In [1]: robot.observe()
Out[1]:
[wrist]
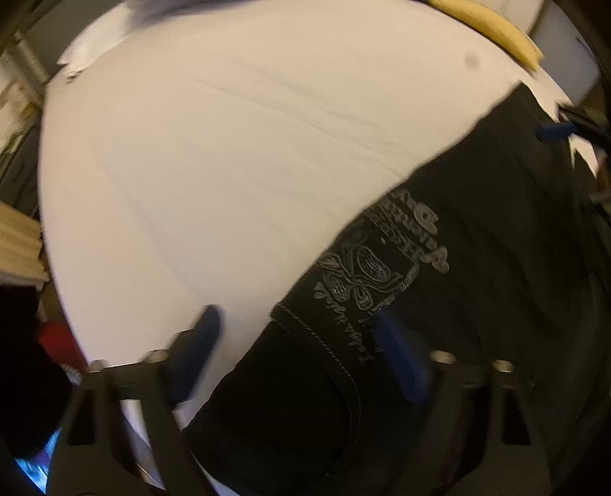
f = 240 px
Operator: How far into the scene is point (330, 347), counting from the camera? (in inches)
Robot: 4.6
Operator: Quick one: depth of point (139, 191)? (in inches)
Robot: 8.0
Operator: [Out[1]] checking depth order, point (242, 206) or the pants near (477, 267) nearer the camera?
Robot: pants near (477, 267)
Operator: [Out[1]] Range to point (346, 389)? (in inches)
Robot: 4.4
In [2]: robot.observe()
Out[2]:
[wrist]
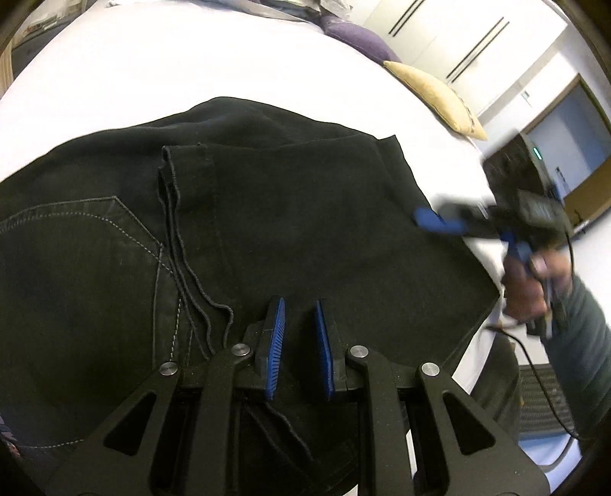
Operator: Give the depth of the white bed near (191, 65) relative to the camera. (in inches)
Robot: 8.7
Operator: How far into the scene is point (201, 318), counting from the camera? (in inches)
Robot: 4.1
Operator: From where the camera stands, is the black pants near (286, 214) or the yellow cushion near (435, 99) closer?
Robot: black pants
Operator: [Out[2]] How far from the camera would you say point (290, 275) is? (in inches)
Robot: 5.1
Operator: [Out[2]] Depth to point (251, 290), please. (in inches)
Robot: 4.7
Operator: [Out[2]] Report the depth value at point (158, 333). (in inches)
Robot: 3.7
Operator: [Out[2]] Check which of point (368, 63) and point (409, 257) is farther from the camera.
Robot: point (368, 63)
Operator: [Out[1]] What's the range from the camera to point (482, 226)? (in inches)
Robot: 5.5
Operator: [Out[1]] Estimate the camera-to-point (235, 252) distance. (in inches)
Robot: 7.2
